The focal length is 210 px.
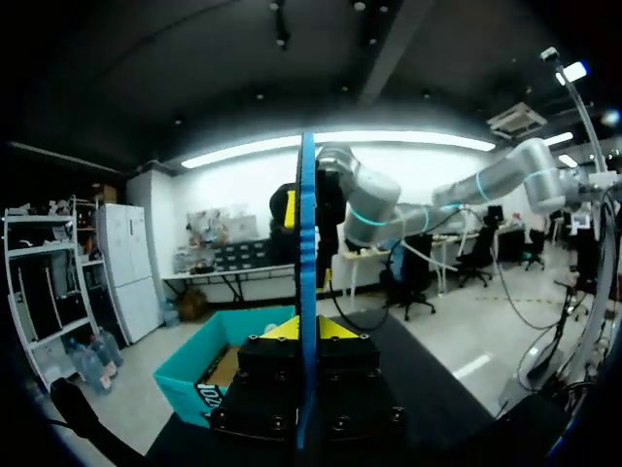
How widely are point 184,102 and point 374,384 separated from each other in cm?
355.4

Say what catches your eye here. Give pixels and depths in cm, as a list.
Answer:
- insole (307, 253): 9.0 cm

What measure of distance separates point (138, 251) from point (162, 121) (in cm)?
215.2

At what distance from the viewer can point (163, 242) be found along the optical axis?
278.9 cm

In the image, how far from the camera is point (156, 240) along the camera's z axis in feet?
8.575

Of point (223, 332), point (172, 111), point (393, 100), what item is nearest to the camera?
point (223, 332)

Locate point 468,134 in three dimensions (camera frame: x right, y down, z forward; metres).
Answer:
(2.809, -1.877, 2.518)

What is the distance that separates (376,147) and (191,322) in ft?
13.508

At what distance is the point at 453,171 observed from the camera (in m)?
3.144

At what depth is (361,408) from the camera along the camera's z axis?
0.054 m

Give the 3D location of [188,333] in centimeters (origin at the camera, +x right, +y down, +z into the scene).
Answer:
(-171.5, 129.6, 224.2)

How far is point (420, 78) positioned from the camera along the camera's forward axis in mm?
2062

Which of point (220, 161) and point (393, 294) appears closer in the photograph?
point (393, 294)

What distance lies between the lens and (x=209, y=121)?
2.644 metres

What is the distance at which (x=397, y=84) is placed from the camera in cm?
231.3

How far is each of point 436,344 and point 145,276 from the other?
372.1 cm

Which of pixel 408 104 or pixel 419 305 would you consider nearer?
pixel 419 305

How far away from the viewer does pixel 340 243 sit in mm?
3141
